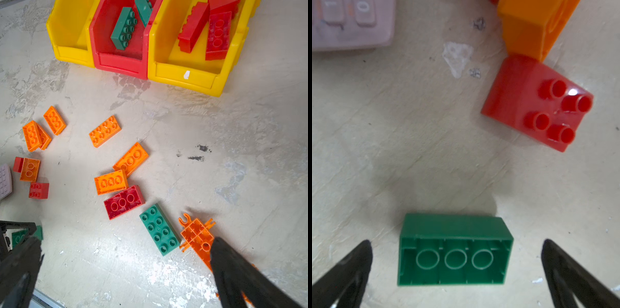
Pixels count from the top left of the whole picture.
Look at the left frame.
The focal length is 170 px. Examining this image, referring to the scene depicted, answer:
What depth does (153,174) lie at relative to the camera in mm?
304

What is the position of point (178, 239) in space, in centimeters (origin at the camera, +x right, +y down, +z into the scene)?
(3.3, 11.7, 26.6)

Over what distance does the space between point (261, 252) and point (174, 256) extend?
113mm

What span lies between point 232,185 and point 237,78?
15.7cm

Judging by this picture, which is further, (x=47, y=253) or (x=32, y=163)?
(x=32, y=163)

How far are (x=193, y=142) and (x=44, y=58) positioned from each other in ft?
1.447

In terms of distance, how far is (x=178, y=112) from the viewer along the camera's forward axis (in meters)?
0.311

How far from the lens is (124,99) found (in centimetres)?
34.1

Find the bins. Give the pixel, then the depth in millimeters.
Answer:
[119,63], 311 millimeters

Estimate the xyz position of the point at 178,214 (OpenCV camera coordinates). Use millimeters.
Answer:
(35, 89, 285)

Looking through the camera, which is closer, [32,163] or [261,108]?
[261,108]

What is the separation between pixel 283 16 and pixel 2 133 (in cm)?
64.0

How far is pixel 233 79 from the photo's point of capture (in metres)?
0.299

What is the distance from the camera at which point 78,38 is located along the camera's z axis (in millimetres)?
395

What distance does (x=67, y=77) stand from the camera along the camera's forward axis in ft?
1.274

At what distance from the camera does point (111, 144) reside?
331 mm

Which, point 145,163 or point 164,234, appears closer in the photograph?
point 164,234

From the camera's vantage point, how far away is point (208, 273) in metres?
0.263
